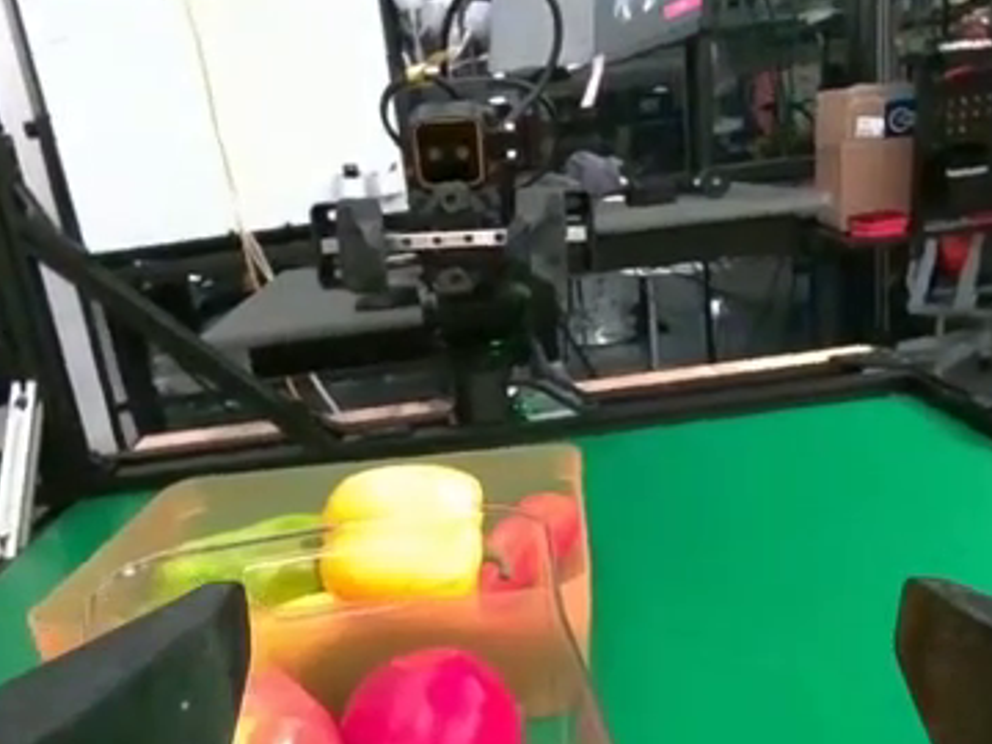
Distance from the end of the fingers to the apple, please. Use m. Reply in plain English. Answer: From the end effector fingertips to the apple it is 0.22 metres.
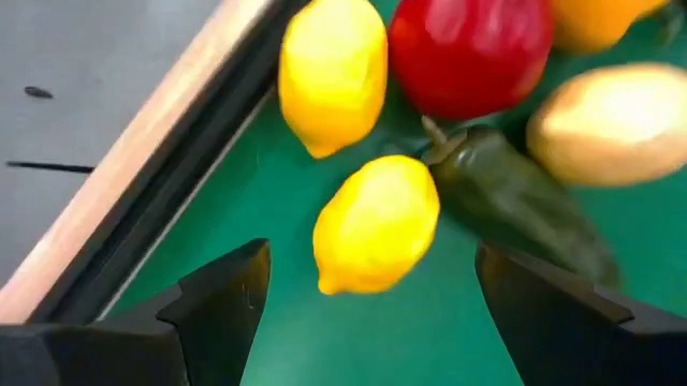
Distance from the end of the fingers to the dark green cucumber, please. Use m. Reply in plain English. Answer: From the end effector fingertips to the dark green cucumber it is 0.08 metres.
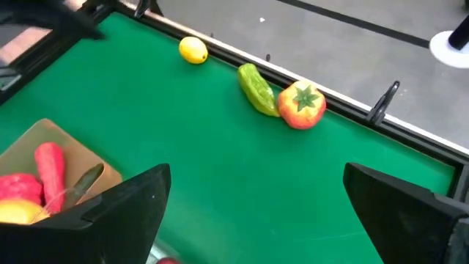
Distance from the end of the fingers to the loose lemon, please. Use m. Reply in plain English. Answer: From the end effector fingertips to the loose lemon it is 0.44 metres.
